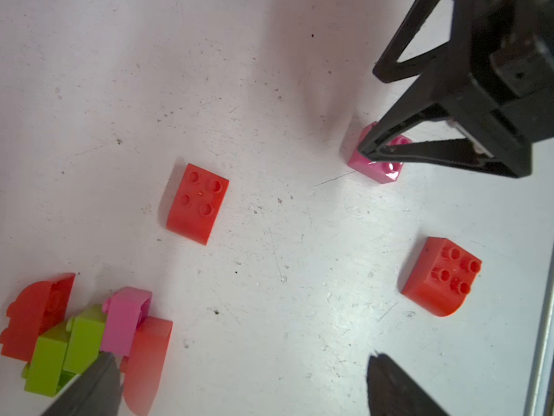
Query: What is the full left/right, up/down, forward/back move of the jaws toward the pink brick near 384,171 in inches? Roughly is fine.
Result: Right by 4 in, up by 0 in, forward by 6 in
Query: how far forward must the claw go to be level with the red four-stud plastic brick near 446,268
(in inches) Roughly is fine.
Result: ~4 in
Query: Does the red four-stud plastic brick near 446,268 lie left or right of the jaws?
Result: Right
